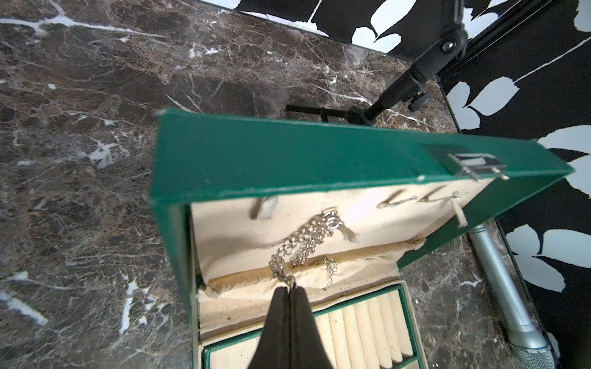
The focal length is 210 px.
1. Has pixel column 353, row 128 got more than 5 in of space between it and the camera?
no
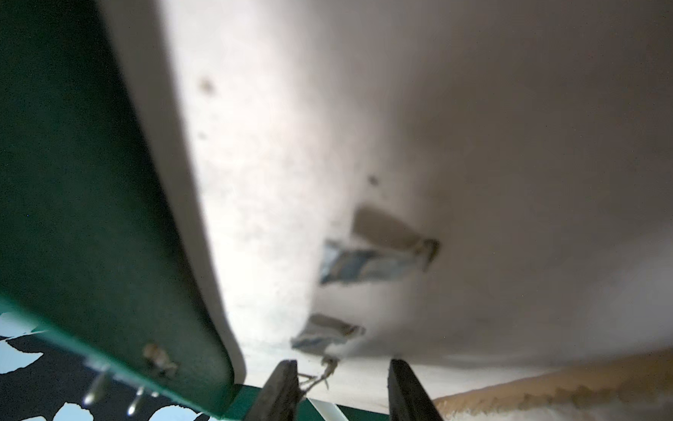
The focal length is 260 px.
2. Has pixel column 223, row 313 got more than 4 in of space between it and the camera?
no
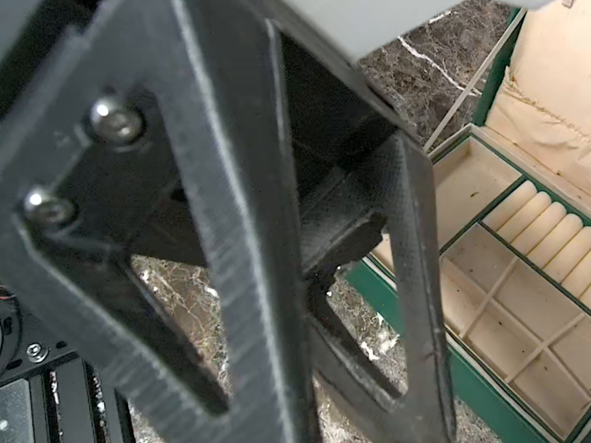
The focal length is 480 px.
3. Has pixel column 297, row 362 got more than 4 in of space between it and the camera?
no
